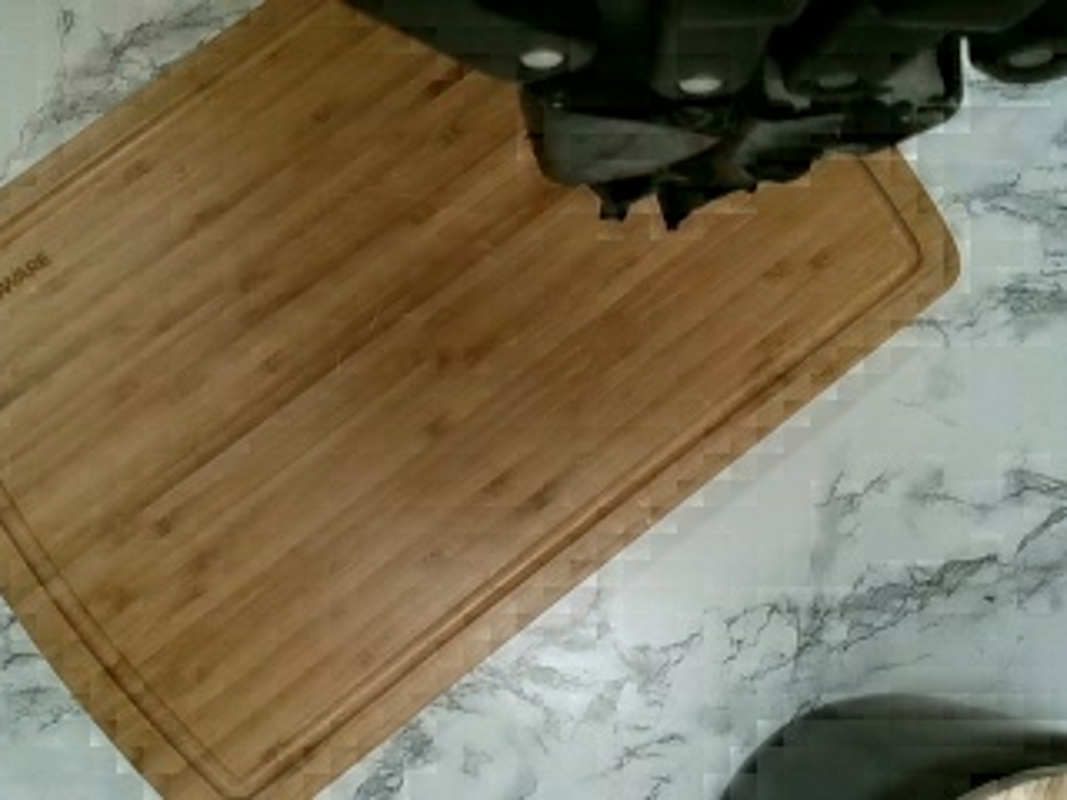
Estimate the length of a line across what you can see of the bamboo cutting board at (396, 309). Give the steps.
Real size ≈ 29.4 cm
Opposite edges: (196, 52), (596, 565)
Apparent size = sqrt((596 - 196)^2 + (565 - 52)^2) = 651 px
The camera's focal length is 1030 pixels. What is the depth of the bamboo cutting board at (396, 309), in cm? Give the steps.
Depth = focal length * real size / apparent size = 1030 * 29.4 / 651 = 46.5 cm
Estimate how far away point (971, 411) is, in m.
0.45
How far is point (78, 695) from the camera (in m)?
0.43
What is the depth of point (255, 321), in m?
0.45
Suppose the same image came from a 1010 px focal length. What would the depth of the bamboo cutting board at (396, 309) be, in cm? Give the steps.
Depth = focal length * real size / apparent size = 1010 * 29.4 / 651 = 45.6 cm
